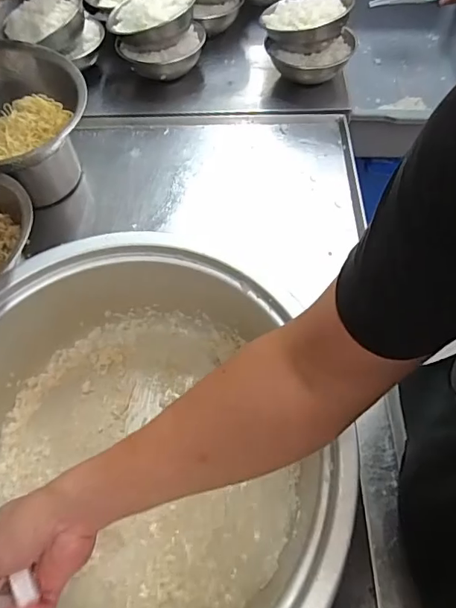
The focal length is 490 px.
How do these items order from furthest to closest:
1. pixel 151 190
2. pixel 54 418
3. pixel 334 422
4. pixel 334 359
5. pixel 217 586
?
1. pixel 151 190
2. pixel 54 418
3. pixel 217 586
4. pixel 334 422
5. pixel 334 359

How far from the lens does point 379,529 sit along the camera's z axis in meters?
0.58

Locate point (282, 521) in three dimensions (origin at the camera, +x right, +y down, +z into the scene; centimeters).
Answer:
(6.1, 22.8, 57.6)

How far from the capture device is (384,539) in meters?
0.57

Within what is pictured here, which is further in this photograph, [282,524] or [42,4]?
[42,4]

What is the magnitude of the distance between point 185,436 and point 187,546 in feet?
0.73

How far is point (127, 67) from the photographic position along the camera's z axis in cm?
86.6

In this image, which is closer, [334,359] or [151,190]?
[334,359]

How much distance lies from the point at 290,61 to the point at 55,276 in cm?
58.4

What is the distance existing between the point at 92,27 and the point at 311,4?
438mm

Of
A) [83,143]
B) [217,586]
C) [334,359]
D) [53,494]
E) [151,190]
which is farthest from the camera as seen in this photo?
[83,143]

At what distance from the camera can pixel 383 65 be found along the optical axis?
138.3cm

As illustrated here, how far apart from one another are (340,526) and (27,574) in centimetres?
27.3

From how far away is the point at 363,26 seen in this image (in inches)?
51.07

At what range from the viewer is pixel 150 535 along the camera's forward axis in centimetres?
57.7

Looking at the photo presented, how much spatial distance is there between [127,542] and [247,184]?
539 millimetres

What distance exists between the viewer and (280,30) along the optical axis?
2.619ft

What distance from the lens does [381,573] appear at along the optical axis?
561mm

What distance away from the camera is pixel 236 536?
0.58 metres

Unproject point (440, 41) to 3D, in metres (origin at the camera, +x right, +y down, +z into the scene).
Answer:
(0.651, -0.802, 1.351)

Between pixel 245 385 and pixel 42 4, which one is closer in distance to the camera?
pixel 245 385

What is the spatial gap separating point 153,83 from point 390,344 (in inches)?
30.00

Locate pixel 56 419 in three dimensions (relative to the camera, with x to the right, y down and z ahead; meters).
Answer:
(-0.208, 0.134, 0.632)
